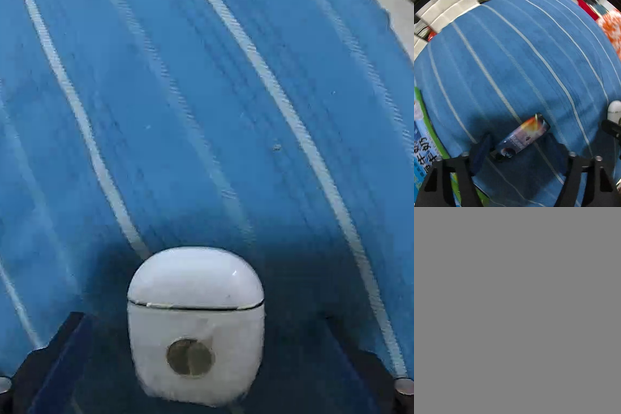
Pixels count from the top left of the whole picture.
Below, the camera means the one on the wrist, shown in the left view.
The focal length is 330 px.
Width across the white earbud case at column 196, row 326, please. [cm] ~3.8 cm
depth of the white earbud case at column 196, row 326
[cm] ~8.7 cm
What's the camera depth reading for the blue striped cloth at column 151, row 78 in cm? ~10.4 cm
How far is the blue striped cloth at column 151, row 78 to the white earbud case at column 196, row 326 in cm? ~8.0 cm
